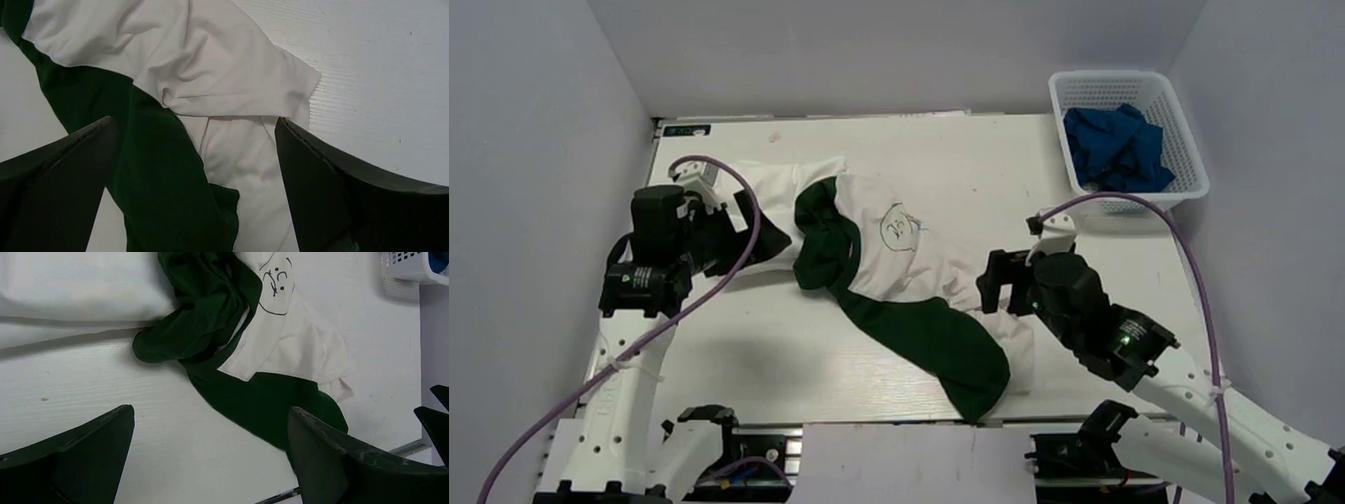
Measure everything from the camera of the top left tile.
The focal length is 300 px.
required lateral move for the green sleeve at (155, 171)	left
fingertip plane to the green sleeve at (155, 171)	0.035 meters
